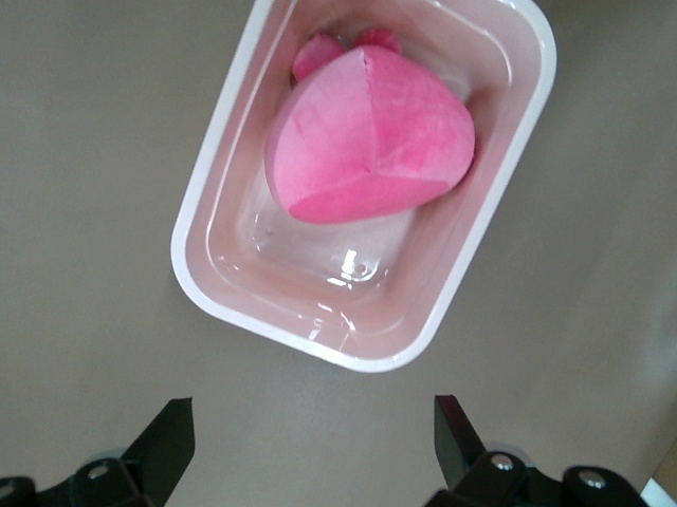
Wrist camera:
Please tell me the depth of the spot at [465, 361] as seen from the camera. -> about 51.6 cm
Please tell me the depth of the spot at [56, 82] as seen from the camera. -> about 44.3 cm
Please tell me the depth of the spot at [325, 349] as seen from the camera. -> about 35.4 cm
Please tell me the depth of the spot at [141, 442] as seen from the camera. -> about 11.8 cm
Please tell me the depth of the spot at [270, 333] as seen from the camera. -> about 34.9 cm
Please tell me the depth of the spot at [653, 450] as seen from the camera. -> about 54.7 cm
